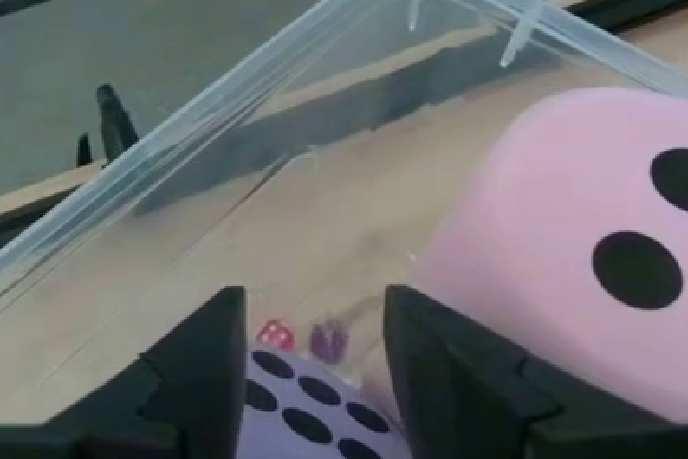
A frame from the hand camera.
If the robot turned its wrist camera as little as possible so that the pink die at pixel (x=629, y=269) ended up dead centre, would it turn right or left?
Right
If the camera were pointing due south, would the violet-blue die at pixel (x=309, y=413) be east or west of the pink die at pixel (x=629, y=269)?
East
